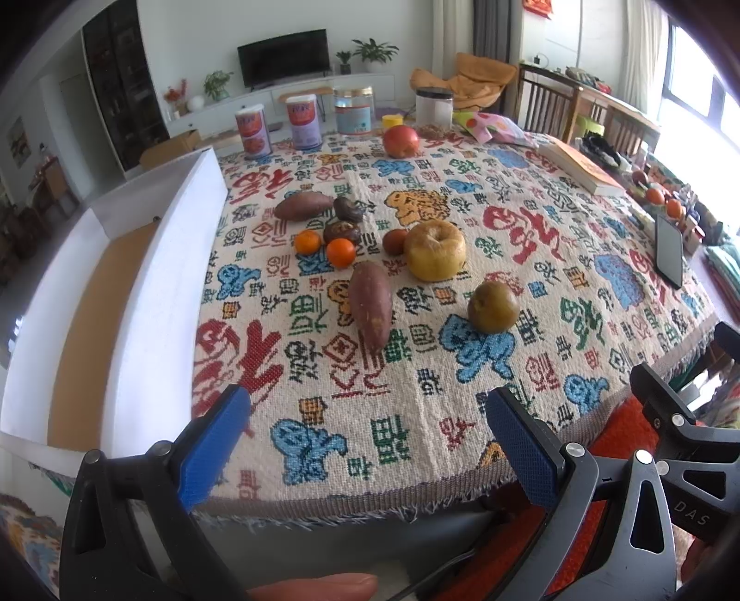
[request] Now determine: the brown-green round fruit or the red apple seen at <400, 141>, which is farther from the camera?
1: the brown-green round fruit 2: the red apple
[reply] 2
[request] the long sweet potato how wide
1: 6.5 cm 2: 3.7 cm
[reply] 2
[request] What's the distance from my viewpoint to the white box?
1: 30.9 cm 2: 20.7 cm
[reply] 2
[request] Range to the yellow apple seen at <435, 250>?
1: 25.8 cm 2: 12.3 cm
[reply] 1
